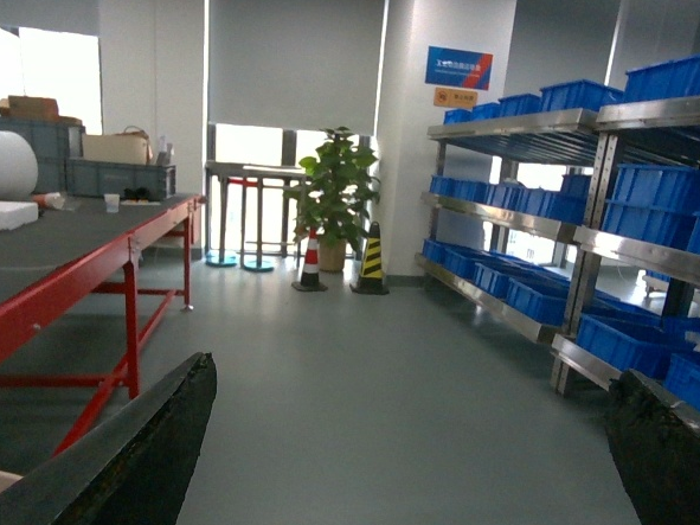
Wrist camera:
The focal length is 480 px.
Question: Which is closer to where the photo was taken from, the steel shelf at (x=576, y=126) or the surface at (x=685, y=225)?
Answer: surface at (x=685, y=225)

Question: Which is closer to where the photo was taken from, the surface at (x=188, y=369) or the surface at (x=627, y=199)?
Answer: surface at (x=188, y=369)

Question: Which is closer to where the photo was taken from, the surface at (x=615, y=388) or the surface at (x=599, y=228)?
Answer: surface at (x=615, y=388)

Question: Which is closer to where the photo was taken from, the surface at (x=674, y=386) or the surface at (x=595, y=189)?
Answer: surface at (x=674, y=386)

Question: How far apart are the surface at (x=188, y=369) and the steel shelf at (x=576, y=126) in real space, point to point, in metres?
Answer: 2.63

